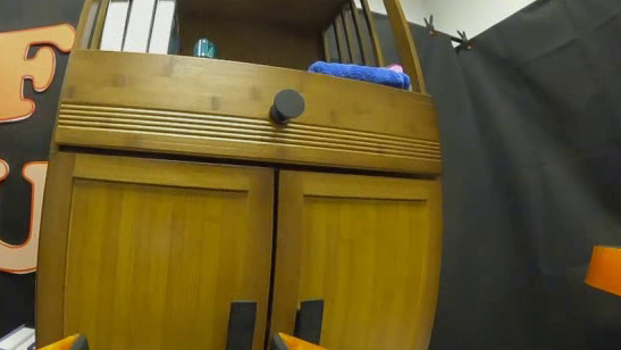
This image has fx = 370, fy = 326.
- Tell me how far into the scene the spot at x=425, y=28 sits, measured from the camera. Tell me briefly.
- About 1248 mm.
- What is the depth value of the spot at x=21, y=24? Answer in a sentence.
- I'd say 636 mm.
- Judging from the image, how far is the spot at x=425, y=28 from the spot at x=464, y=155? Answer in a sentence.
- My estimate is 534 mm.
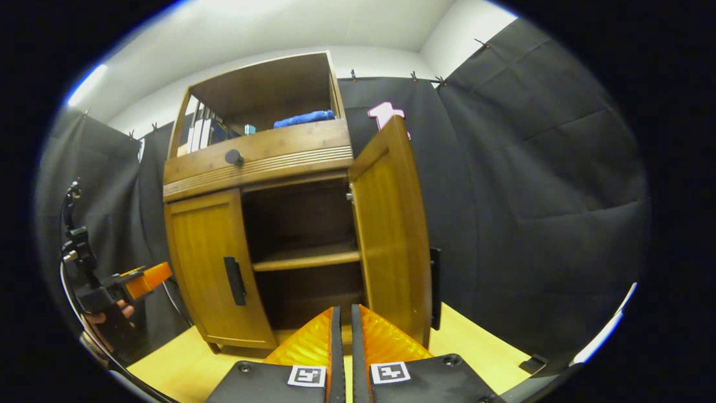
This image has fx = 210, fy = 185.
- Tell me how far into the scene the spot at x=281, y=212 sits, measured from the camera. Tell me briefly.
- About 908 mm.
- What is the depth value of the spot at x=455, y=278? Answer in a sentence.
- I'd say 1059 mm.
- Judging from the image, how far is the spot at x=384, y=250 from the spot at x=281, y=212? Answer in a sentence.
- My estimate is 681 mm.
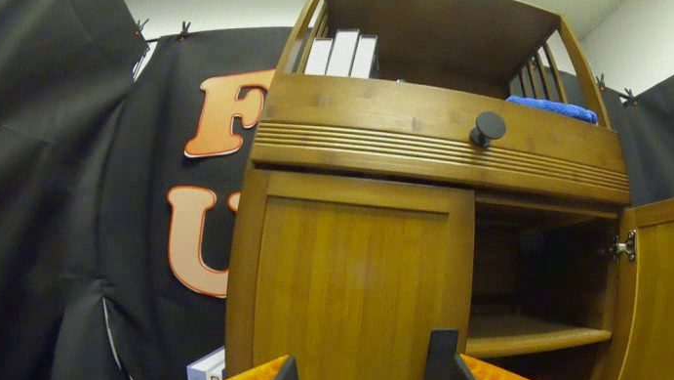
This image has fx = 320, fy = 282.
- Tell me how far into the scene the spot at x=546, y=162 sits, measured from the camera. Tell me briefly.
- About 345 mm.
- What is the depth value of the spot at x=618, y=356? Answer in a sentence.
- I'd say 250 mm.
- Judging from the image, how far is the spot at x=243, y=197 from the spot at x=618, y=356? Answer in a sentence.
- My estimate is 586 mm.
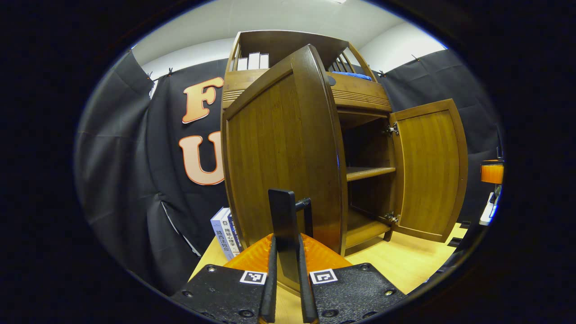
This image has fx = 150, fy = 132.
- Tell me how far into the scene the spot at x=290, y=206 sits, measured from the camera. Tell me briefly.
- About 96 mm.
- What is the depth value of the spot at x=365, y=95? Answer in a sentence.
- I'd say 362 mm.
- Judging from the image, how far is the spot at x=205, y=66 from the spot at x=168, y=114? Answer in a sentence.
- My estimate is 422 mm.
